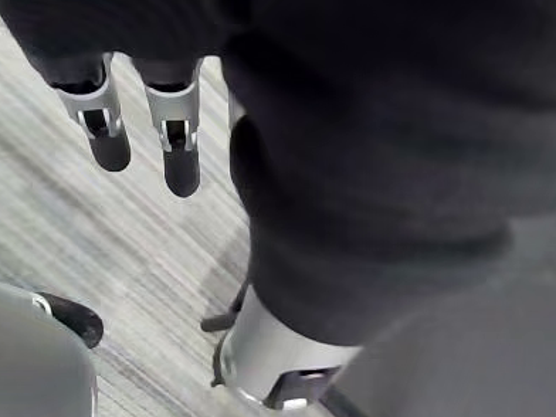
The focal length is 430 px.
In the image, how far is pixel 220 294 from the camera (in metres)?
0.666

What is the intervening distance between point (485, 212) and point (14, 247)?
574mm

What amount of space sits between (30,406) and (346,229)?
0.150 m

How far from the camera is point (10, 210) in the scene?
0.516 metres

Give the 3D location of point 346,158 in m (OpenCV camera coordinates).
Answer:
(0.010, -0.007, 0.065)

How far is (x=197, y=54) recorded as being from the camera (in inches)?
3.50

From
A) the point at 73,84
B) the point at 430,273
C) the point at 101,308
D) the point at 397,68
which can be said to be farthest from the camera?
the point at 101,308

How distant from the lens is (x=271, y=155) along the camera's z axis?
0.073 m

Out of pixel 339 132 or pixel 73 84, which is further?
pixel 73 84

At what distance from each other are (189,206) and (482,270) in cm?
61.8

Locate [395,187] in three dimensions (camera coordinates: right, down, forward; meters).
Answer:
(0.017, -0.003, 0.066)

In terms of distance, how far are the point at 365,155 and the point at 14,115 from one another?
2.031 ft

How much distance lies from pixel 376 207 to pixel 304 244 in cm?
1.5

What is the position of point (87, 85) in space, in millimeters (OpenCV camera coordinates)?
(-61, -39, 135)

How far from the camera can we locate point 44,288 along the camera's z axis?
0.518m

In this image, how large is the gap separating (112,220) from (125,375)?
21.8cm

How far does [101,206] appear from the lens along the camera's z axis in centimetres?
58.6

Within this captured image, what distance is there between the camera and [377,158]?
0.064 m

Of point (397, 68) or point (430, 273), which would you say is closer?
point (397, 68)

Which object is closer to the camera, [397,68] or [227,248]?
[397,68]

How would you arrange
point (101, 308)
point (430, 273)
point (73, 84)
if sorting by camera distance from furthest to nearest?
1. point (101, 308)
2. point (73, 84)
3. point (430, 273)

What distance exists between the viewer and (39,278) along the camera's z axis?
0.517 m

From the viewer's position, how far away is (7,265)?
49.9 cm
